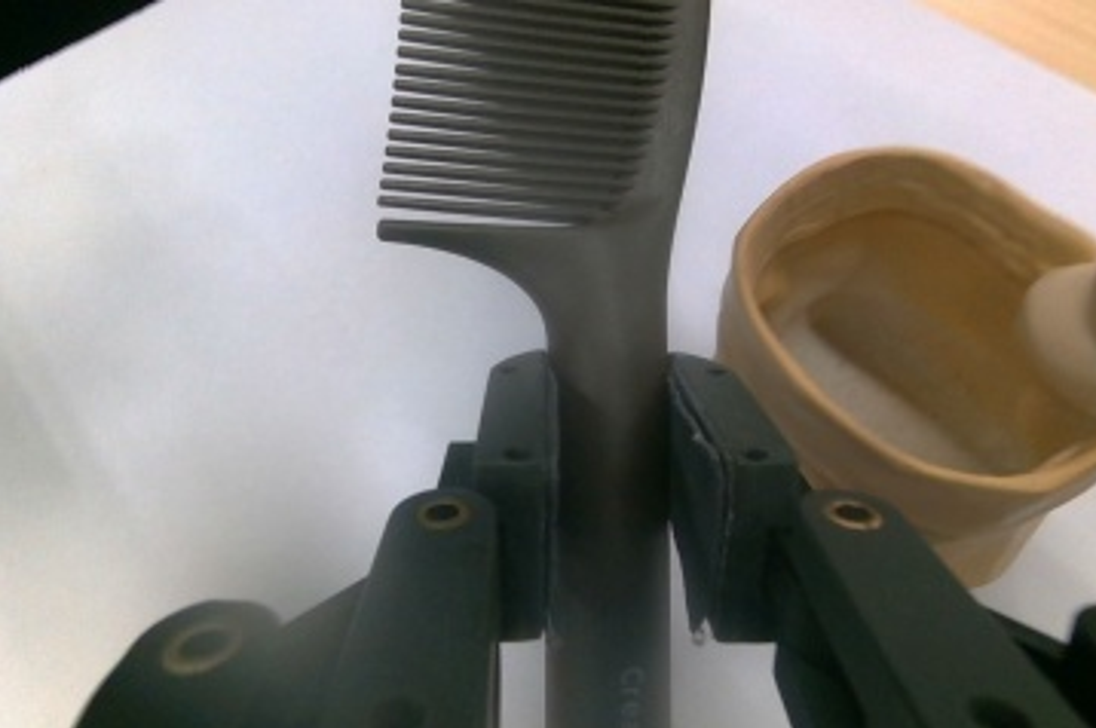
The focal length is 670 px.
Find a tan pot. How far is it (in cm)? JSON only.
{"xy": [892, 255], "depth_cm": 16.0}
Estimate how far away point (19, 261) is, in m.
0.265
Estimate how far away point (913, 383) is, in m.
0.183
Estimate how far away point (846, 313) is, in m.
0.182
